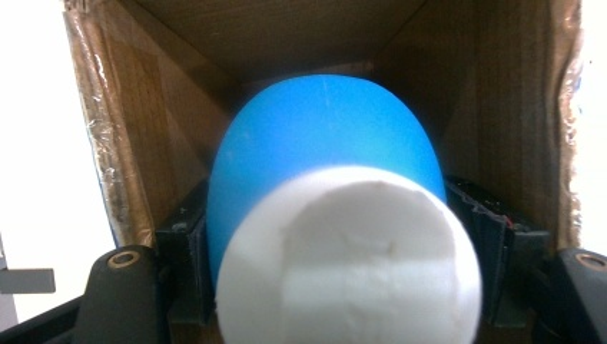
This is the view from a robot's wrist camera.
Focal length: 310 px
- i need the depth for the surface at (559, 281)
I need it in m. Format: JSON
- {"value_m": 0.057}
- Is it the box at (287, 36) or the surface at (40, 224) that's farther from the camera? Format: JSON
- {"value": "surface at (40, 224)"}
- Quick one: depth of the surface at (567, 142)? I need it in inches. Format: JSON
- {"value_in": 2.5}
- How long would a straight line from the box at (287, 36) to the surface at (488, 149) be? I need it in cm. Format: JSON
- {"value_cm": 7.6}
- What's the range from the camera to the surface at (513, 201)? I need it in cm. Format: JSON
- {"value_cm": 7.1}
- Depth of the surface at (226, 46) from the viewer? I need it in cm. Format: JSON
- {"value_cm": 12.2}
